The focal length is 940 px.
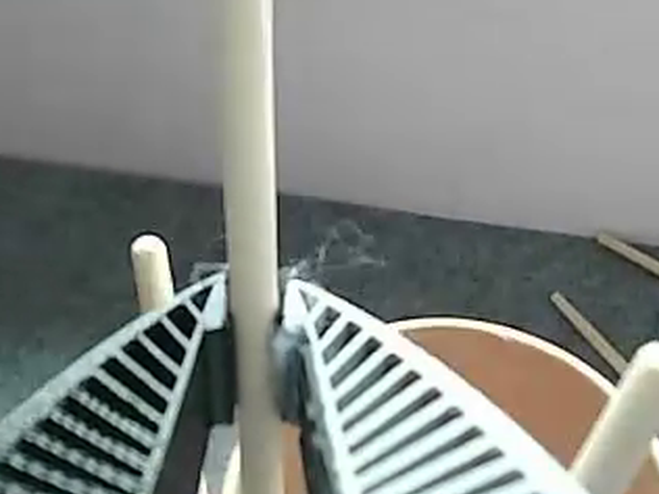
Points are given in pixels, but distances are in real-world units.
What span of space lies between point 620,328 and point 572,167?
0.073 metres

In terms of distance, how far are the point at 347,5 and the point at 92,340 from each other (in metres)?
0.186

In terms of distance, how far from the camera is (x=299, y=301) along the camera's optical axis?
131mm

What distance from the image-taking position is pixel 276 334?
131mm

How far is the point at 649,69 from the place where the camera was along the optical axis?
38.2 cm

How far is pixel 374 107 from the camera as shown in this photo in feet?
1.414

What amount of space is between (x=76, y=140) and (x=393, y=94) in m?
0.182

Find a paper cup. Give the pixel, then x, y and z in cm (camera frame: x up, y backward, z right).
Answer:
[532,384], at (-2.6, -18.8, 3.9)

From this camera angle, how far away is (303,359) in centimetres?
12.1

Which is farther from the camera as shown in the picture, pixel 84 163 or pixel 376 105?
pixel 84 163

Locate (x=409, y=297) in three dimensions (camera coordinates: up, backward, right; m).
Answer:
(-0.022, -0.430, 0.036)

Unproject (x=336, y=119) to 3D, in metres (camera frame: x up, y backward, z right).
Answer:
(0.060, -0.442, 0.004)

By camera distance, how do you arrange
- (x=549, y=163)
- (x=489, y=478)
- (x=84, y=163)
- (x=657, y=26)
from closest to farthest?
(x=489, y=478) → (x=657, y=26) → (x=549, y=163) → (x=84, y=163)

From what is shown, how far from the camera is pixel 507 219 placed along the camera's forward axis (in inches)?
18.00

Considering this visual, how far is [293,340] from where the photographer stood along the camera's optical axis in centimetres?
12.6

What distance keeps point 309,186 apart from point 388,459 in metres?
0.383

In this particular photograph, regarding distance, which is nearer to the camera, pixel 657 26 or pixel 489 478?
pixel 489 478

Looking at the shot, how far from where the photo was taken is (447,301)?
42.6cm
